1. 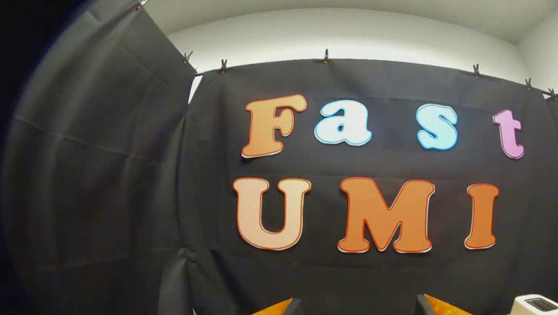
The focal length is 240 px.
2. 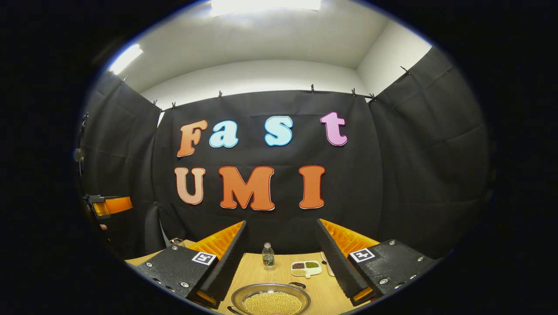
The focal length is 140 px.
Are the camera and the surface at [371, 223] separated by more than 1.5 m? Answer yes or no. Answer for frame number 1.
No.
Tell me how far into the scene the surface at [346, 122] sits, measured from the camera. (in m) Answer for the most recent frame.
0.898 m.
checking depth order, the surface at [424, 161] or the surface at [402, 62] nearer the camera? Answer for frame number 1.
The surface at [424, 161].
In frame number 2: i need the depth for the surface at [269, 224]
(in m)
0.763 m.
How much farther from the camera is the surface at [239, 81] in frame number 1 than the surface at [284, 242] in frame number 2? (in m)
0.485 m.
